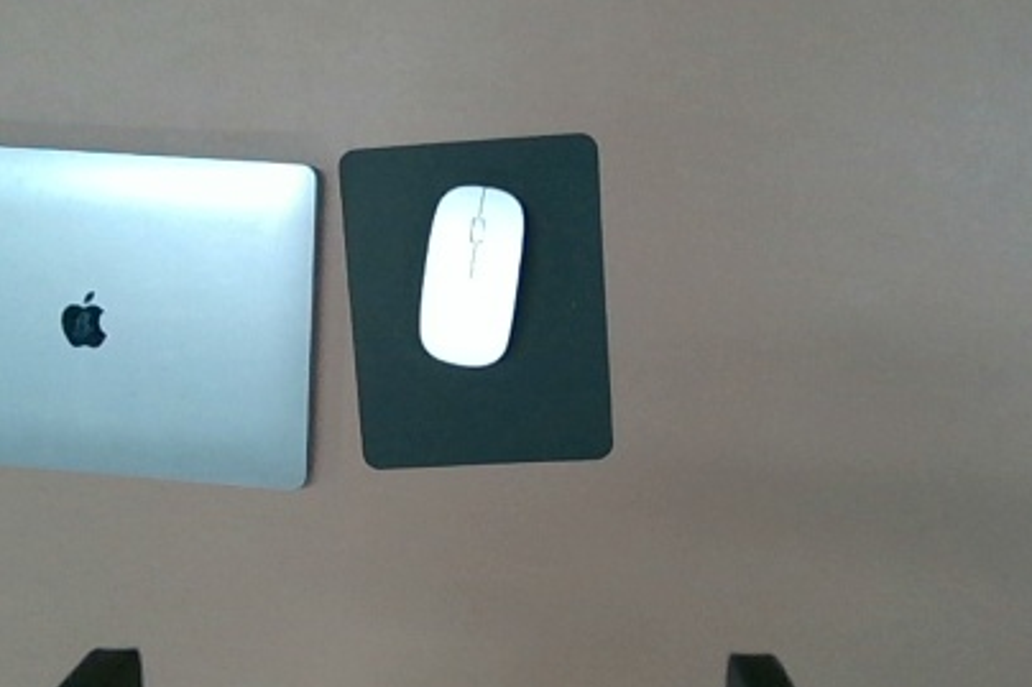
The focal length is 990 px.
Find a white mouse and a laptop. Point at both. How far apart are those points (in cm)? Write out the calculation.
White mouse: at (473, 254), depth ~ 61.0 cm
Laptop: at (88, 312), depth ~ 64.3 cm
Gap across the image ~ 25.4 cm
Depth gap = 64.3 - 61.0 = 3.3 cm
Distance = sqrt(gap across the image**2 + depth gap**2) = sqrt(25.4**2 + 3.3**2) = 25.6 cm
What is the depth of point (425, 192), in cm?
62.7
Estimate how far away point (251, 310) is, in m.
0.64
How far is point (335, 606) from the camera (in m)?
0.67
